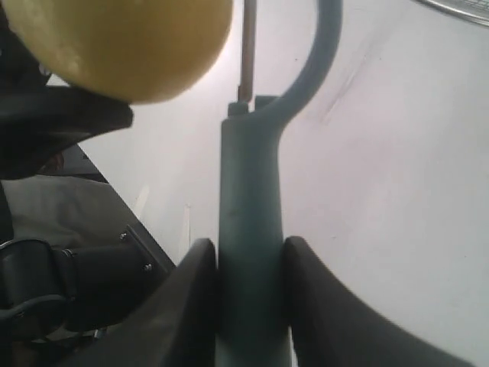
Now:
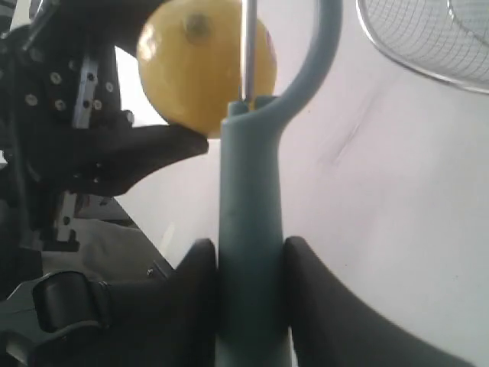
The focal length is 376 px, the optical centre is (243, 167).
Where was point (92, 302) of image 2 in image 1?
[56, 273]
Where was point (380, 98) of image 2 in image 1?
[381, 39]
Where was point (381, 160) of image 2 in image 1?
[379, 118]
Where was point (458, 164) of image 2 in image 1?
[473, 124]
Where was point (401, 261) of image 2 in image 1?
[397, 236]
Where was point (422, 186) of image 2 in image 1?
[427, 149]
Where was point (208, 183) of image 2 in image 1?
[183, 141]
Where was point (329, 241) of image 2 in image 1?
[315, 211]
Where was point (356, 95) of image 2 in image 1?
[352, 37]
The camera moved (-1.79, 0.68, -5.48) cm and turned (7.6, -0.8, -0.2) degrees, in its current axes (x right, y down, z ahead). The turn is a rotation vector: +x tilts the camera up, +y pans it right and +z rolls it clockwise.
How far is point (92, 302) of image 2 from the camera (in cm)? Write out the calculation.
Match in image 1: (56, 273)
Lens distortion: small
Corrected for the turn = (56, 273) rotated by (-7.6, 0.8, 0.2) degrees = (53, 328)
Parallax in x = 53 - 92 = -39 px
Pixels from centre = 53 - 243 = -190 px
Depth = (focal length · move right - pixels from centre · move ahead) / parallax = (376 · (-1.79) - (-190) · (-5.48)) / (-39) = (-673.04 - 1041.2) / (-39) = -1714.24 / (-39) = 44.0 cm
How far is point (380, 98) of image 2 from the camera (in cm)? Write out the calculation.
Match in image 1: (381, 39)
Lens distortion: small
Corrected for the turn = (381, 39) rotated by (-7.6, 0.8, 0.2) degrees = (382, 93)
Parallax in y = 93 - 98 = -5 px, too small to triangulate
Estimated depth ≈ 34.2 cm
